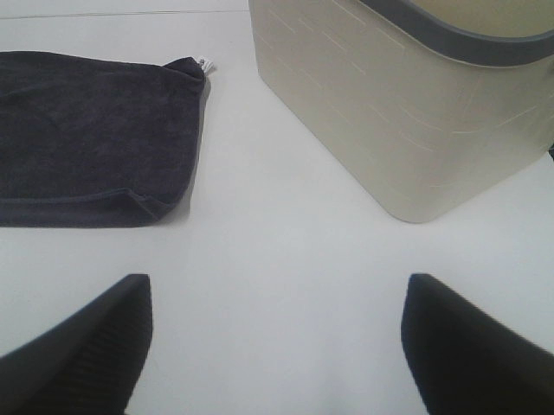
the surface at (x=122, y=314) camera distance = 98 millimetres
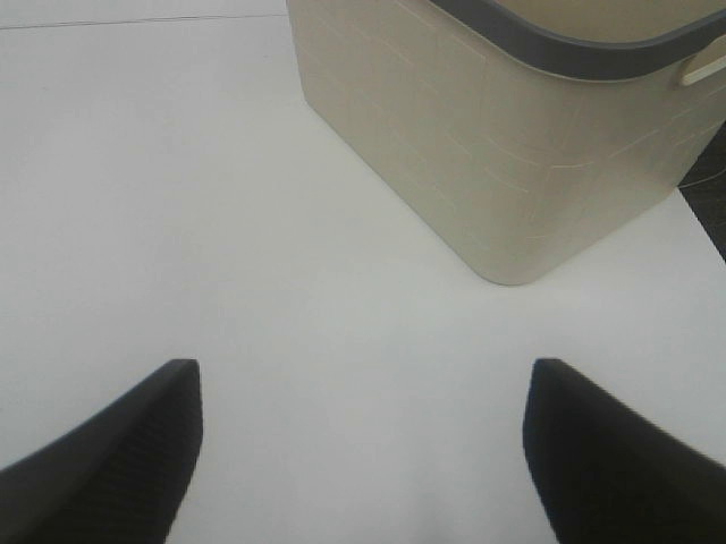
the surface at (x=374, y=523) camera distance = 325 millimetres
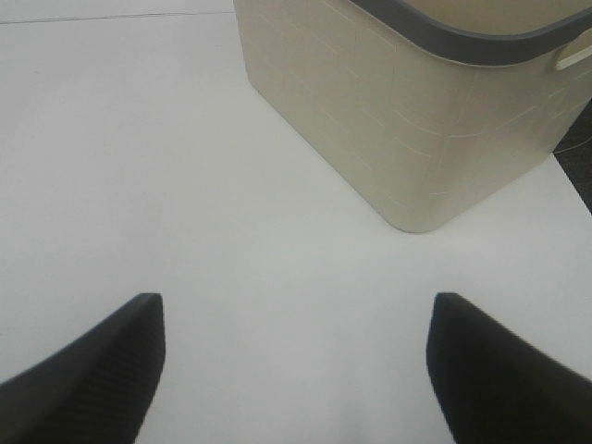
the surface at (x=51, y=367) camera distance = 81 millimetres
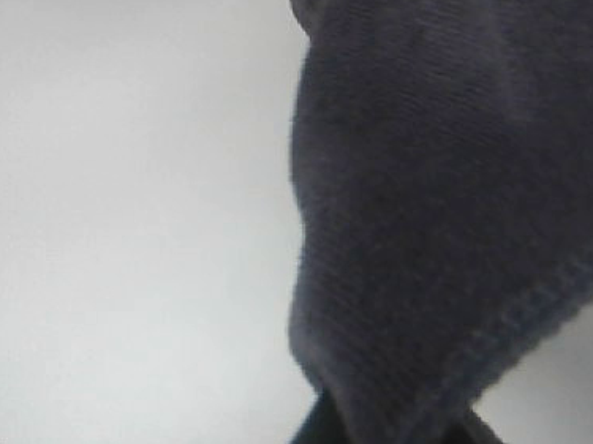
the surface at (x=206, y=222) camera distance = 434 millimetres
